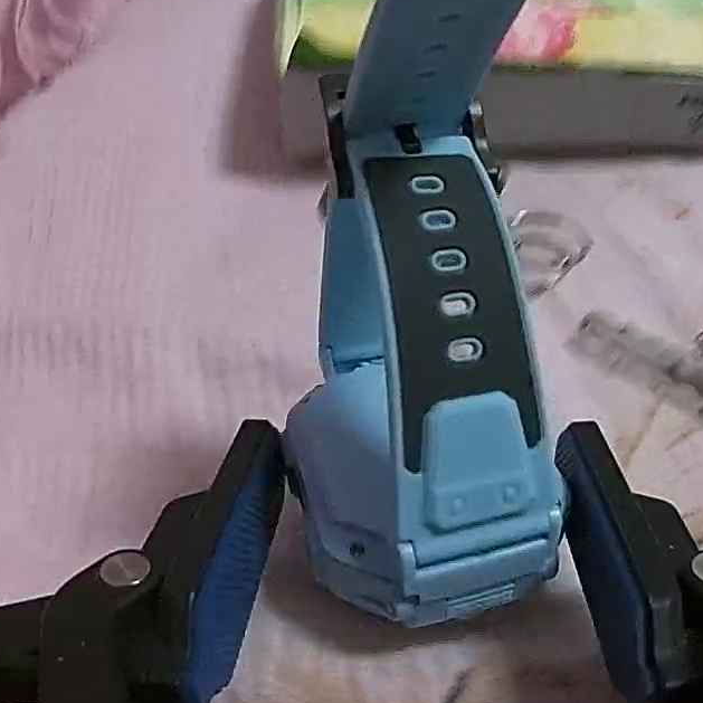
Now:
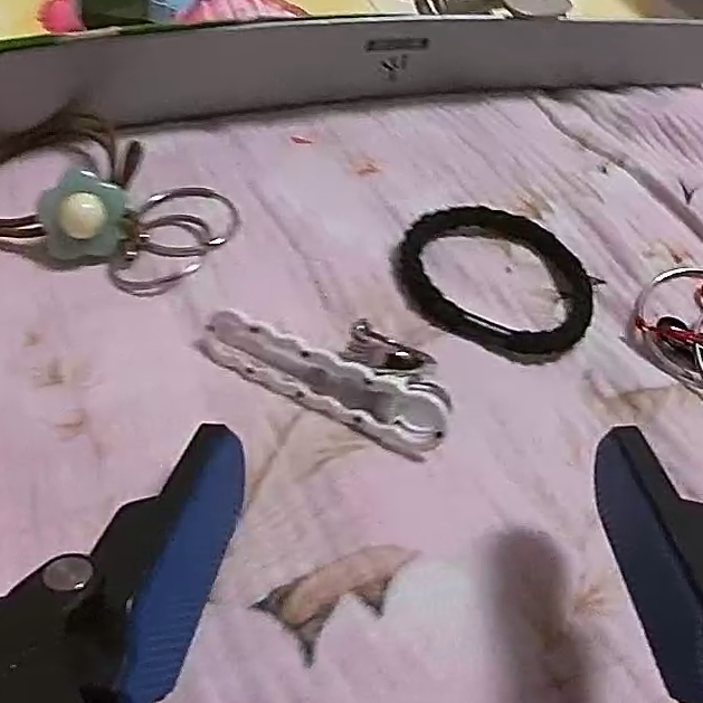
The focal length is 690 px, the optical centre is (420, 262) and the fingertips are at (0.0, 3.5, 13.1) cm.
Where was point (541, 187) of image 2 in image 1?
out of view
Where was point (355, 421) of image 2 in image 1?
out of view
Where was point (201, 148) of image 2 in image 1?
[545, 183]
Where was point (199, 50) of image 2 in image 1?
[547, 92]
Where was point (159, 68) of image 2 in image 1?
[511, 105]
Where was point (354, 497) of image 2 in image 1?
out of view
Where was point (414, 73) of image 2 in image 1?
out of view
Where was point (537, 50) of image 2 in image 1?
out of view
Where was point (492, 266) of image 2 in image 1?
out of view
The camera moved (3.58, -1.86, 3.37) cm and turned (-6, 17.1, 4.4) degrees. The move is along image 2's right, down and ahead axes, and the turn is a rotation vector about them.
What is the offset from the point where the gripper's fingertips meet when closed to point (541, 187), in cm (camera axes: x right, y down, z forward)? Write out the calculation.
Match in image 1: out of view, so can't triangulate
Depth by eye: about 21.9 cm
Right of the camera = (x - centre x) * depth / focal length = (541 - 420) * 21.9 / 690 = 3.8 cm
Down from the camera = (y - centre y) * depth / focal length = (187 - 262) * 21.9 / 690 = -2.4 cm
From the fingertips = (right, down, depth) - fingertips = (3.8, -2.4, 21.9) - (0.0, 3.5, 13.1) = (3.8, -5.9, 8.8) cm
Is that point where the fingertips would close? no
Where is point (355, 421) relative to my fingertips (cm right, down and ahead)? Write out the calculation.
Match in image 1: out of view, so can't triangulate
Depth by eye: about 14.1 cm
Right of the camera = (x - centre x) * depth / focal length = (355 - 420) * 14.1 / 690 = -1.3 cm
Down from the camera = (y - centre y) * depth / focal length = (421 - 262) * 14.1 / 690 = 3.2 cm
From the fingertips = (right, down, depth) - fingertips = (-1.3, 3.2, 14.1) - (0.0, 3.5, 13.1) = (-1.3, -0.3, 1.0) cm
Is that point where the fingertips would close? maybe
